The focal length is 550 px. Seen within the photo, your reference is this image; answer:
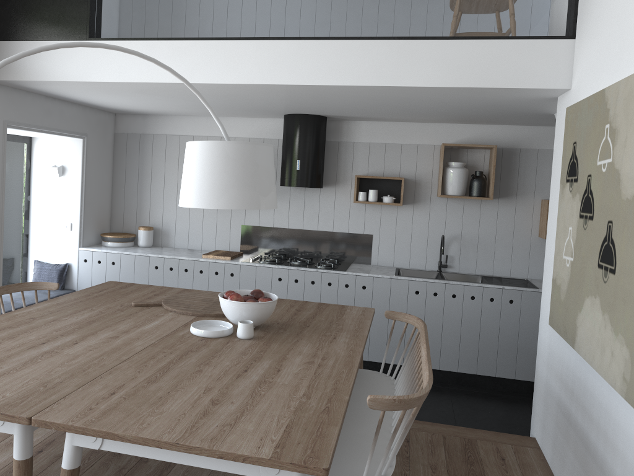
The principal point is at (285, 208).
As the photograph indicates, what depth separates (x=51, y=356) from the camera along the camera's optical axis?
2.27 meters

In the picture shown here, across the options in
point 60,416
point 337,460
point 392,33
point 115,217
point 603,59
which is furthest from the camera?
point 115,217

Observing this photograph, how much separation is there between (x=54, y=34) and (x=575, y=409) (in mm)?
4016

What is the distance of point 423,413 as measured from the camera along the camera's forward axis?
4.07m

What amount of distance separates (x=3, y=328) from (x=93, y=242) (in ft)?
10.4

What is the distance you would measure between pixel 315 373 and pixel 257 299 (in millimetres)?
764

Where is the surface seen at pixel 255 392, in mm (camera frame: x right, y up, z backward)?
(-108, -671, -2005)

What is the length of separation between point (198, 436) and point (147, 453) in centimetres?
19

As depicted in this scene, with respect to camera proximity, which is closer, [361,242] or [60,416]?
[60,416]

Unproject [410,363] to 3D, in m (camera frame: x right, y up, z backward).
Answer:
(0.63, -0.78, -2.74)

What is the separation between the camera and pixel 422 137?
5.23 metres

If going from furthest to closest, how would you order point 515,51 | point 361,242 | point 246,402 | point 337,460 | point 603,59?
point 361,242 > point 515,51 > point 603,59 > point 337,460 > point 246,402

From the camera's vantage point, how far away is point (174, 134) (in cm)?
579

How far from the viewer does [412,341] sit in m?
4.75

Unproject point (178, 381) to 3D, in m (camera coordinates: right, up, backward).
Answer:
(-0.40, -0.65, -2.07)

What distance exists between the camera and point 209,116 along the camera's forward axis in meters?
5.67

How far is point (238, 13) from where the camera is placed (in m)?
3.69

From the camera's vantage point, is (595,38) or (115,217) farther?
(115,217)

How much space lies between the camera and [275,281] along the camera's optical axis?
5003mm

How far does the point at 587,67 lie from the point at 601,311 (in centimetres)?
135

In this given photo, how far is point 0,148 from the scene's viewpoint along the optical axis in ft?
14.2

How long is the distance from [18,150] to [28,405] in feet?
13.7

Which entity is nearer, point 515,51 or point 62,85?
point 515,51
